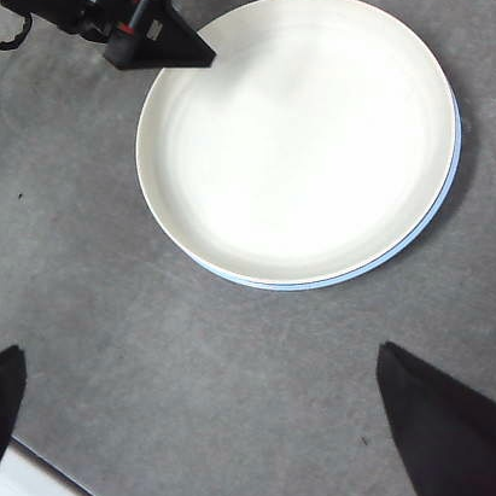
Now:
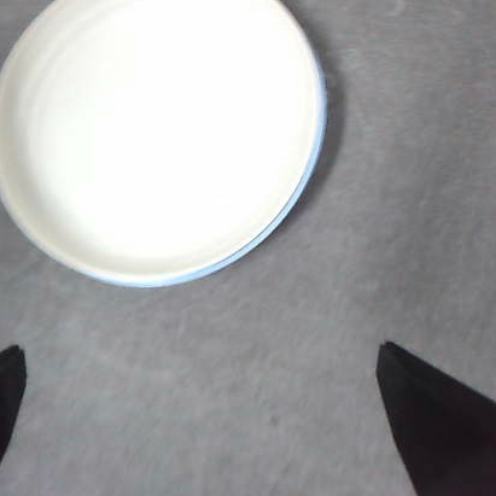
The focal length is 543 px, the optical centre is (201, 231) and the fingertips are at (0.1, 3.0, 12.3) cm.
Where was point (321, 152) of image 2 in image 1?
[449, 192]
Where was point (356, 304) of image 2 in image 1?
[465, 345]
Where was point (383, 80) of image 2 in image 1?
out of view
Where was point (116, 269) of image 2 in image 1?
[230, 267]
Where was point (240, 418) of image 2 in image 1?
[330, 431]
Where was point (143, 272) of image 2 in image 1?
[251, 274]
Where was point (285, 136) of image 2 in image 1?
[413, 172]
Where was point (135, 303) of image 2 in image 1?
[241, 304]
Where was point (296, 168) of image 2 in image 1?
[421, 203]
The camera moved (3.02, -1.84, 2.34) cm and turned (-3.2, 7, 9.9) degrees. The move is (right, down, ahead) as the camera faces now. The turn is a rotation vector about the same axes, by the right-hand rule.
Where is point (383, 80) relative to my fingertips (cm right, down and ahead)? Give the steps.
Same point in image 1: out of view, so can't triangulate
Depth ≈ 33.0 cm
Right of the camera = (x - centre x) × depth / focal length = (383 - 201) × 33.0 / 543 = 11.1 cm
Down from the camera = (y - centre y) × depth / focal length = (80 - 231) × 33.0 / 543 = -9.2 cm
Offset = (right, down, depth) - fingertips = (11.1, -9.2, 33.0) - (0.1, 3.0, 12.3) = (11.0, -12.2, 20.7) cm
Would the fingertips close on that exact spot? no
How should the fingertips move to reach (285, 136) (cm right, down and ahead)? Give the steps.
Same point in image 1: (413, 172)
Lens distortion: small
Corrected for the turn = (413, 172) rotated by (3.2, -7, -9.9) degrees = (326, 115)
Shift in x = 326 - 285 = 41 px
Pixels from centre = 326 - 201 = 125 px
Depth = (focal length × move right - pixels from centre × move ahead) / shift = (543 × 3.02 - 125 × 2.34) / 41 = (1639.86 - 292.5) / 41 = 1347.36 / 41 = 32.9 cm
Right of the camera = (x - centre x) × depth / focal length = (285 - 201) × 32.9 / 543 = 5.1 cm
Down from the camera = (y - centre y) × depth / focal length = (136 - 231) × 32.9 / 543 = -5.8 cm
Offset = (right, down, depth) - fingertips = (5.1, -5.8, 32.9) - (0.1, 3.0, 12.3) = (5.0, -8.8, 20.6) cm
Would the fingertips close on that exact spot? no
